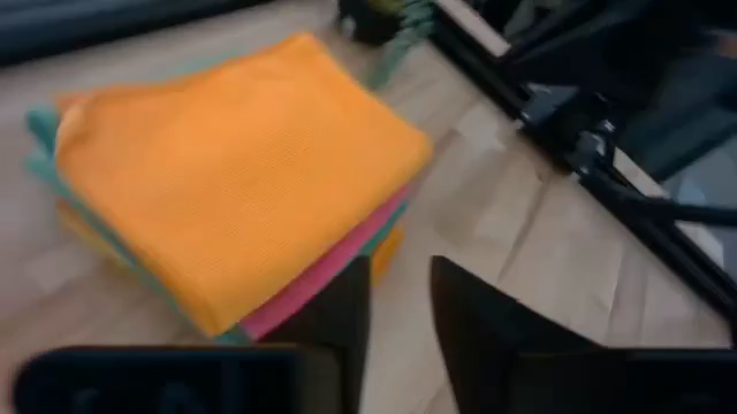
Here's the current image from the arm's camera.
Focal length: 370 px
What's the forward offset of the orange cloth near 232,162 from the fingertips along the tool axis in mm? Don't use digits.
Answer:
One hundred eleven millimetres
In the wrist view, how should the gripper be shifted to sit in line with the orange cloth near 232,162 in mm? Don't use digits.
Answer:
Left: ninety millimetres and up: nine millimetres
